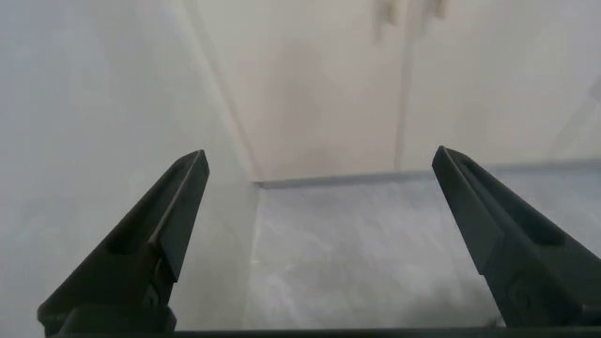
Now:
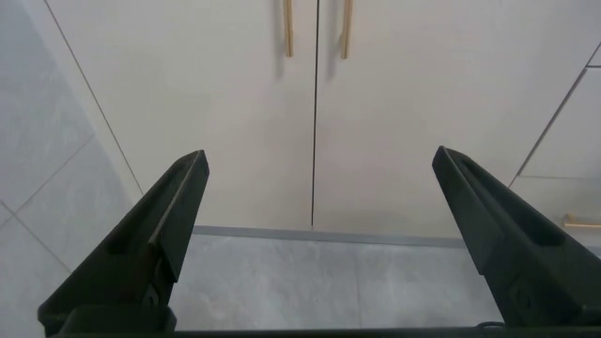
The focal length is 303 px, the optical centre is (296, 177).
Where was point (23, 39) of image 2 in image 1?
[178, 46]
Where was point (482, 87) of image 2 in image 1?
[558, 26]
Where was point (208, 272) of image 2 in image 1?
[309, 217]
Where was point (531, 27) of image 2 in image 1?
out of view
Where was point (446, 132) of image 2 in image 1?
[522, 70]
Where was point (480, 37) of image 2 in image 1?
out of view
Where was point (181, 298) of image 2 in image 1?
[294, 238]
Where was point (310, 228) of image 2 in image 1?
[396, 170]
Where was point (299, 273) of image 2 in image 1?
[386, 209]
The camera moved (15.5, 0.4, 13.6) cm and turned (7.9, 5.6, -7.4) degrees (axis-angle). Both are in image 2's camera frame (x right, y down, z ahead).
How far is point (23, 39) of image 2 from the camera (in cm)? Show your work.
Match in image 1: (178, 46)
Lens distortion: too large to triangulate
Depth ≈ 43.4 cm
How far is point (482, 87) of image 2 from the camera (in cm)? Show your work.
Match in image 1: (558, 26)
Lens distortion: too large to triangulate
Depth ≈ 45.8 cm
